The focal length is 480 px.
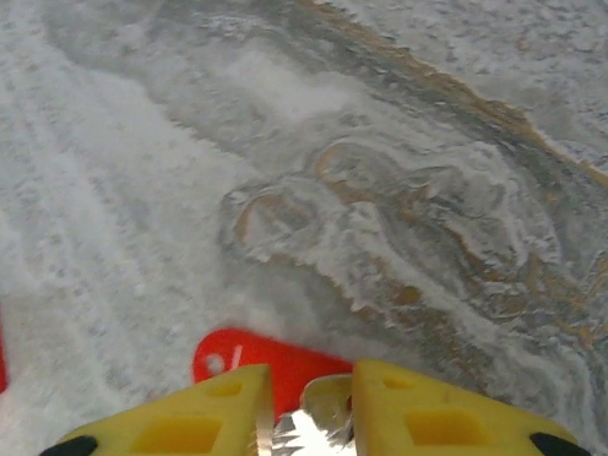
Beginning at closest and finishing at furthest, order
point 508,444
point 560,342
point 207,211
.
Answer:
point 508,444
point 560,342
point 207,211

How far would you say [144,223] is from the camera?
0.14 m

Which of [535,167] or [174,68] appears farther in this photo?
[174,68]

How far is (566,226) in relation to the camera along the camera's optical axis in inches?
4.15

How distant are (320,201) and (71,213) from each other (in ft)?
0.25

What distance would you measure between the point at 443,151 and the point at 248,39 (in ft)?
0.20

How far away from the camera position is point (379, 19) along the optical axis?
0.12 metres

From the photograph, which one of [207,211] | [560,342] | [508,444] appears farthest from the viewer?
[207,211]

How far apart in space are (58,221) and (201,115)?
5.6 cm

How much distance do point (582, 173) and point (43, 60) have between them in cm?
15.5

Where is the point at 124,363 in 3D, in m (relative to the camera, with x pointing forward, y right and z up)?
(0.137, -0.051, -0.038)

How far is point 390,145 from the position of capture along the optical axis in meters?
0.12

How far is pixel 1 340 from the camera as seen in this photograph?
5.87 inches

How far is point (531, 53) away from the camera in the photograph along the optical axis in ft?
0.35

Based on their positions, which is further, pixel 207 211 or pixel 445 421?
pixel 207 211

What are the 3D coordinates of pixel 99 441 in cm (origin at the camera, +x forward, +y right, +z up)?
(6.6, -2.7, -2.9)

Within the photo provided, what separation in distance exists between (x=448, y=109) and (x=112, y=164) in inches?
3.73

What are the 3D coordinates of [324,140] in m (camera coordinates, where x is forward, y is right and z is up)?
(0.121, 0.005, 0.022)

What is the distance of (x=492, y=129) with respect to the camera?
0.361ft

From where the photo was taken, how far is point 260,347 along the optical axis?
12.3 cm

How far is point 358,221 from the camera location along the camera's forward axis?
0.389 feet

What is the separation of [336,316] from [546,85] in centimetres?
7.3

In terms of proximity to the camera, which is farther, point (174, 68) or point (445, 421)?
point (174, 68)
